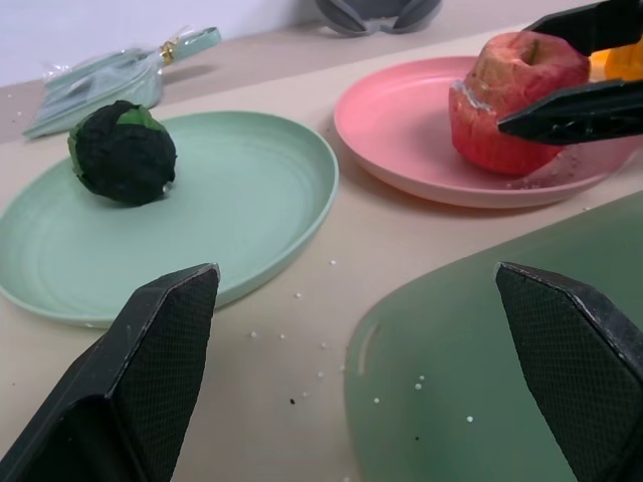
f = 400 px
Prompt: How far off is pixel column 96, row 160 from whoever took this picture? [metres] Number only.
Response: 0.230

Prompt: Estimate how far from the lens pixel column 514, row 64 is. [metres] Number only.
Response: 0.211

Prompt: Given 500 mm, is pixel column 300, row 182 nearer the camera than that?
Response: yes

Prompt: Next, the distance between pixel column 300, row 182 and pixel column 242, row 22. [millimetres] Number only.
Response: 399

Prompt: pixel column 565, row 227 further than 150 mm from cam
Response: yes

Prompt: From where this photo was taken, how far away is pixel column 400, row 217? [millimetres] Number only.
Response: 229

